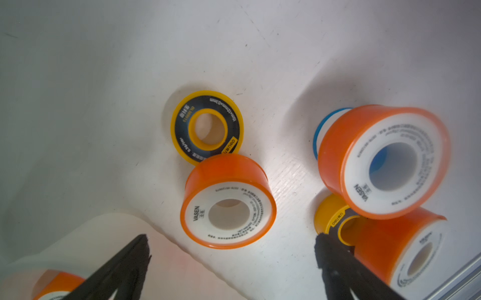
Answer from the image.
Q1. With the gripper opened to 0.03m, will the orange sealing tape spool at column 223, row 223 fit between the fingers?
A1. no

